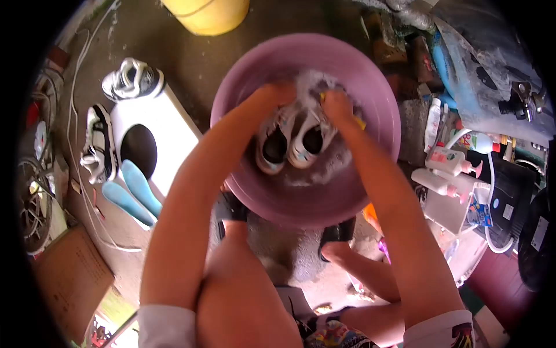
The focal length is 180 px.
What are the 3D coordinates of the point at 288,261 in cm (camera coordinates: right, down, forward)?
(-0.4, 34.0, 69.1)

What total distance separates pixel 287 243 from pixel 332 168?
1.077 ft

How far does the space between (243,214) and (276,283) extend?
42.6cm

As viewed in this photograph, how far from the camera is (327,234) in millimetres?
647

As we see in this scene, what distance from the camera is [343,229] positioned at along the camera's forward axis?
1.919 feet

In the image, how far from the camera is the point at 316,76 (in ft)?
1.48

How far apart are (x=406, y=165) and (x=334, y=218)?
0.30m

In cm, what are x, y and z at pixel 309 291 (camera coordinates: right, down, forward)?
(10.3, 57.7, 79.2)

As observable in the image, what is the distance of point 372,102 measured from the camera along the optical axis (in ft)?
1.39

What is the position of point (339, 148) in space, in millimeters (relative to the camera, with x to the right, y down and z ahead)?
(155, -98, 531)

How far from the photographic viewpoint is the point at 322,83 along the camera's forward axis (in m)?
0.46

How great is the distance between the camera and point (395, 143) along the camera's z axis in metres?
0.41

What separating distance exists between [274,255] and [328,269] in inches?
10.96

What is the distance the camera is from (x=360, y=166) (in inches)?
12.96

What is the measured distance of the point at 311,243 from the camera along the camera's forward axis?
66.7 centimetres

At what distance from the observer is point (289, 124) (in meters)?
0.45

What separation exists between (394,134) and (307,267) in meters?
0.63
